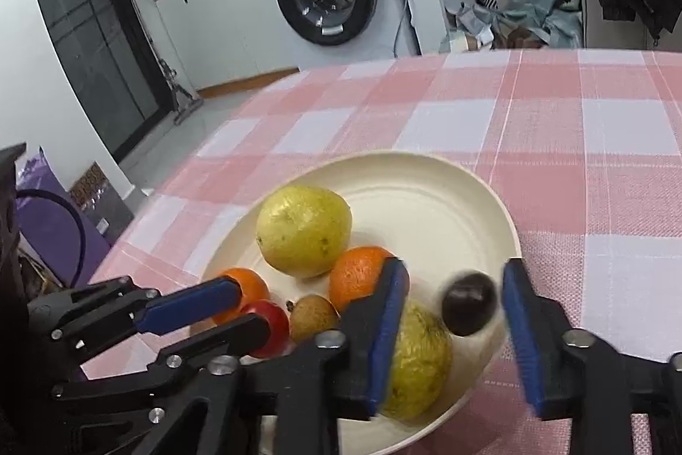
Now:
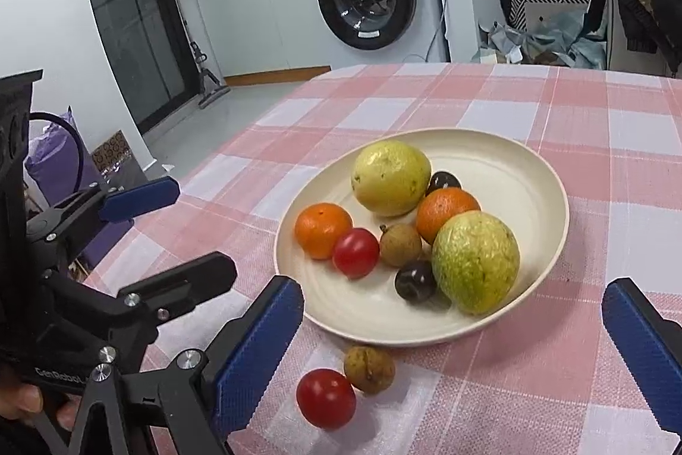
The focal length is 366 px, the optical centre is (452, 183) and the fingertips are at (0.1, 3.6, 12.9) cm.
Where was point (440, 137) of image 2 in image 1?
[371, 164]
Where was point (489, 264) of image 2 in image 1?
[399, 377]
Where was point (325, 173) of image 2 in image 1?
[248, 219]
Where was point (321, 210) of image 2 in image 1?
[233, 276]
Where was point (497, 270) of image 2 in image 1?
[411, 382]
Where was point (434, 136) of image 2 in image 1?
[365, 163]
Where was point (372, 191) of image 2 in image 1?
[276, 255]
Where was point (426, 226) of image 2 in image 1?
[336, 301]
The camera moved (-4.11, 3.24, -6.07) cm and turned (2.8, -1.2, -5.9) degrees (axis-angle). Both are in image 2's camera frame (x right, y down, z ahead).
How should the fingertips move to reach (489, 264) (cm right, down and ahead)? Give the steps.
In image 1: (399, 377)
Lens distortion: too large to triangulate
Estimated depth ≈ 17.4 cm
Right of the camera = (x - centre x) · depth / focal length = (489 - 452) · 17.4 / 366 = 1.8 cm
Down from the camera = (y - centre y) · depth / focal length = (264 - 183) · 17.4 / 366 = 3.9 cm
Offset = (right, down, depth) - fingertips = (1.8, 3.9, 17.4) - (0.1, 3.6, 12.9) = (1.7, 0.3, 4.5) cm
Would closing now pinch that exact spot? no
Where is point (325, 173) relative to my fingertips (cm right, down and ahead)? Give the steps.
In image 1: (248, 219)
Lens distortion: too large to triangulate
Estimated depth ≈ 28.9 cm
Right of the camera ≈ -10.4 cm
Down from the camera ≈ -0.8 cm
Offset = (right, down, depth) - fingertips = (-10.4, -0.8, 28.9) - (0.1, 3.6, 12.9) = (-10.5, -4.4, 16.0) cm
Would closing now pinch that exact spot? no
